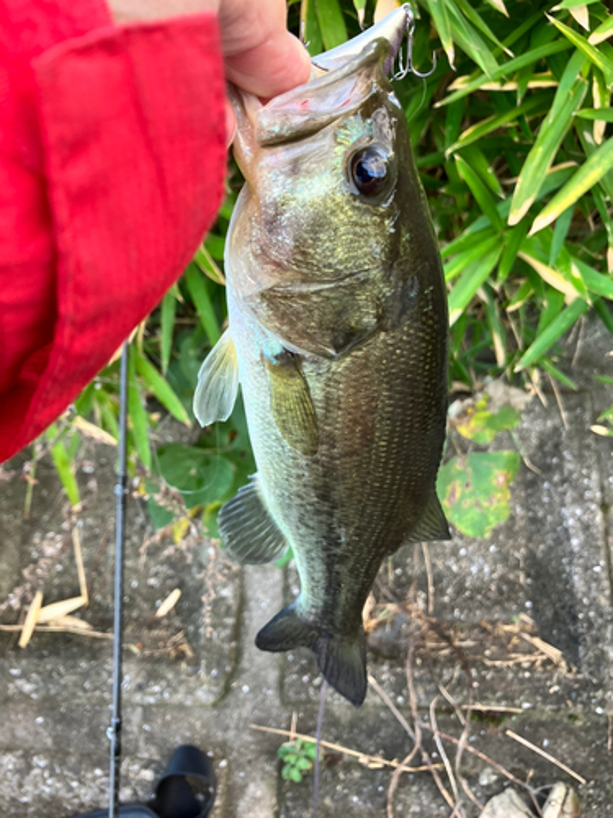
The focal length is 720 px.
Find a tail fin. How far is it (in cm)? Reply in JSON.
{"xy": [326, 650], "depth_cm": 41.6}
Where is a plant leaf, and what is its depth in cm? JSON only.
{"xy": [548, 143], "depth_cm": 39.4}
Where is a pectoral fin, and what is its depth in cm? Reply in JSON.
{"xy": [291, 403], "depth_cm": 33.4}
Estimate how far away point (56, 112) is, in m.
0.191
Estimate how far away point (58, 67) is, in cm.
19.0
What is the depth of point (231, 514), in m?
0.408
